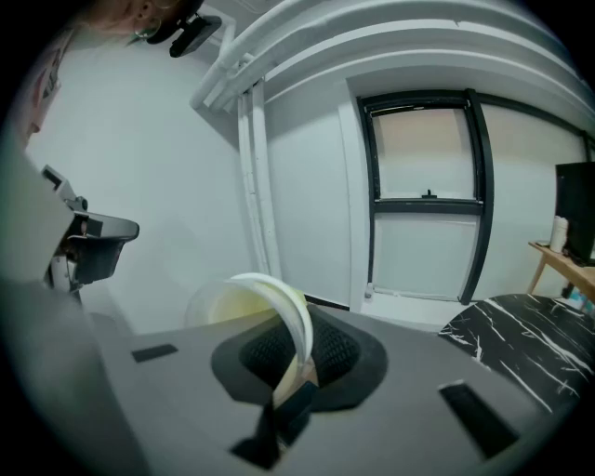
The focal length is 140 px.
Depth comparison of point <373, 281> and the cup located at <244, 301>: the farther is point <373, 281>.
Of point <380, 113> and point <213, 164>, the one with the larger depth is point <213, 164>.
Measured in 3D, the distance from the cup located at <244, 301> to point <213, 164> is 1.401m.
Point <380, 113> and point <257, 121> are 0.935m apart.
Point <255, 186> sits 1.021m from the camera.
